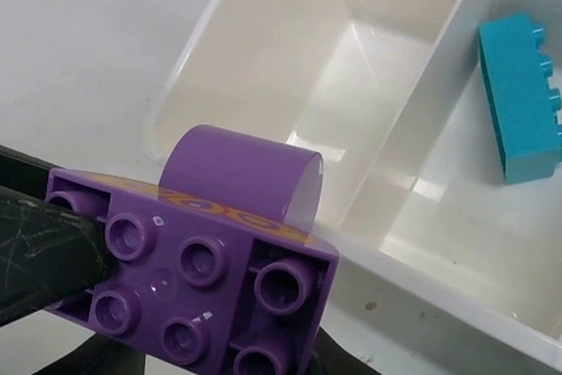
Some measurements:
> From the image, estimate how long the small teal brick @ x=532, y=138 really is.
It's about 6.8 centimetres long.
> which is deeper the small teal brick @ x=532, y=138 or the white three-compartment tray
The white three-compartment tray is the farther one.
> Where along the depth axis is the purple brick @ x=218, y=289, counting from the camera?
That's 9.6 centimetres.
> Q: distance between the small teal brick @ x=532, y=138 and the purple brick @ x=218, y=289?
roughly 16.7 centimetres
